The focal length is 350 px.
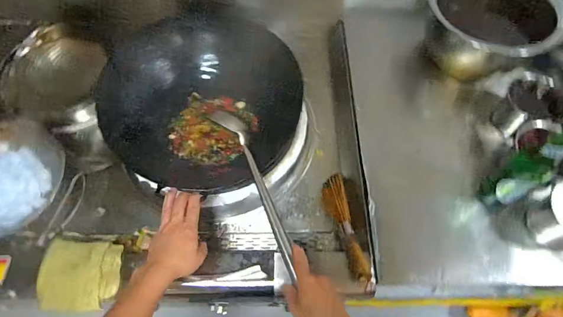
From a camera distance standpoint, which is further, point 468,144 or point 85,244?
point 468,144

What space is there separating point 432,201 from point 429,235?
127 millimetres

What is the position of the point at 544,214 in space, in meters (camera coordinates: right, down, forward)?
(0.516, 0.111, 0.693)

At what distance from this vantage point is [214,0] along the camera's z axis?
86.5 centimetres

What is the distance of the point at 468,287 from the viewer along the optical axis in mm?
1220

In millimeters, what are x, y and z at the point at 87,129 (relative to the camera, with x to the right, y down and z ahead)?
(-485, -73, 882)

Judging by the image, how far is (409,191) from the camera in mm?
1245

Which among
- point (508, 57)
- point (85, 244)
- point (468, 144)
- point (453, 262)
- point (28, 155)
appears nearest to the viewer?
point (85, 244)

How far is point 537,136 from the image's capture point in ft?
2.372

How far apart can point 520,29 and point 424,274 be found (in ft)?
2.836

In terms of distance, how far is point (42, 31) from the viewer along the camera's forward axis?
2.973ft

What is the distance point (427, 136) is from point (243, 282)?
78.3cm

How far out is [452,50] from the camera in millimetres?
937

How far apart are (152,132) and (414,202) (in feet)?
2.967

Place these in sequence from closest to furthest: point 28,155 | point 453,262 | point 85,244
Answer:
point 85,244, point 28,155, point 453,262

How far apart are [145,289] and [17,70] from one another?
0.751m

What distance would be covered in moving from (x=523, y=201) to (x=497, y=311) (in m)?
0.709

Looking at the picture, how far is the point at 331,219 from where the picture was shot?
75.9cm

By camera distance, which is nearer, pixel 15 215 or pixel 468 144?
pixel 15 215

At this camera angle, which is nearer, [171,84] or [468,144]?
[171,84]

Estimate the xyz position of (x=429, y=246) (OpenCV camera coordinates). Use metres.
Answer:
(0.518, 0.308, 1.237)

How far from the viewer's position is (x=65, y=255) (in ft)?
2.172

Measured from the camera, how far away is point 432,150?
3.740 feet
